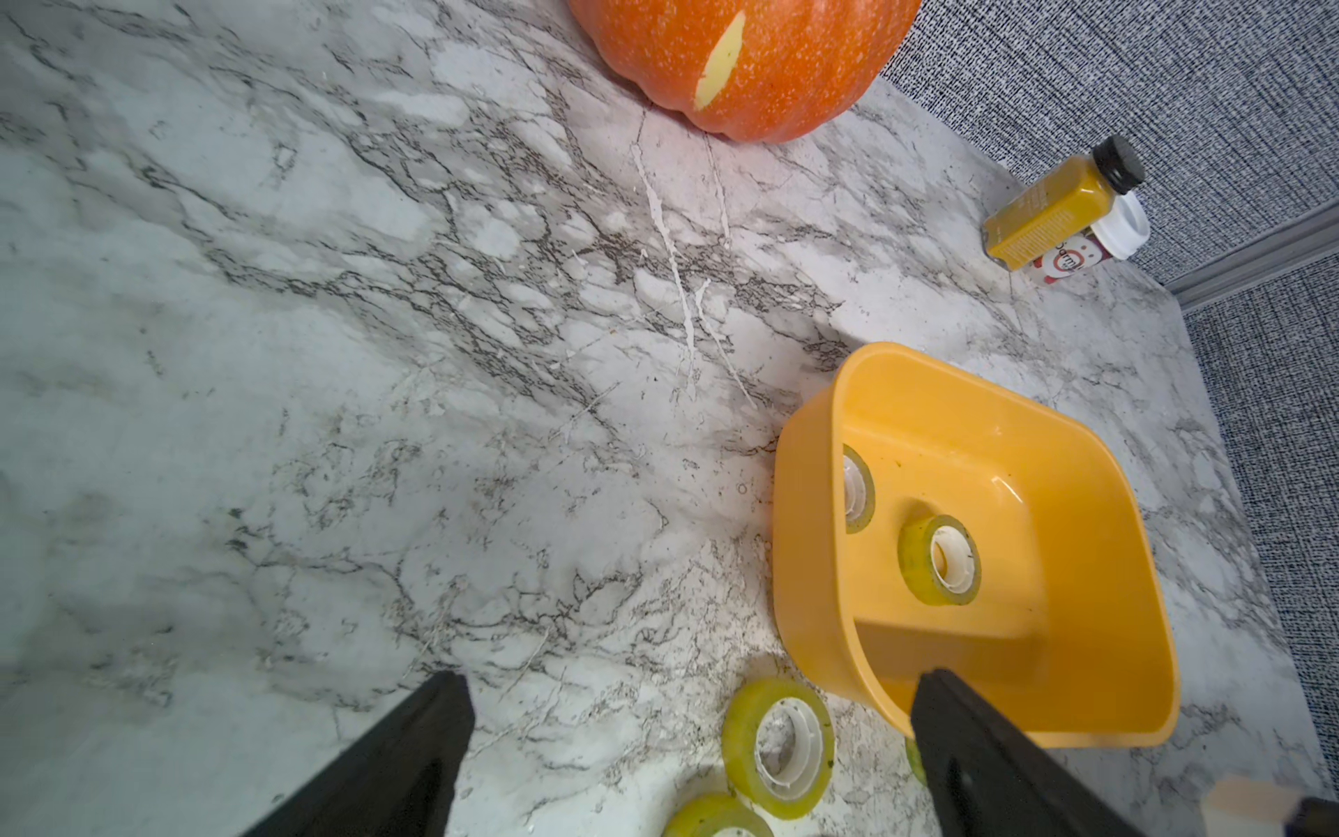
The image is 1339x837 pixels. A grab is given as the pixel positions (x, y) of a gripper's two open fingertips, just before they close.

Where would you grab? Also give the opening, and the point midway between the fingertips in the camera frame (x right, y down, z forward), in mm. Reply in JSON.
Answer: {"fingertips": [[916, 502], [942, 628]], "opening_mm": 66, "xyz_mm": [143, 75, 273]}

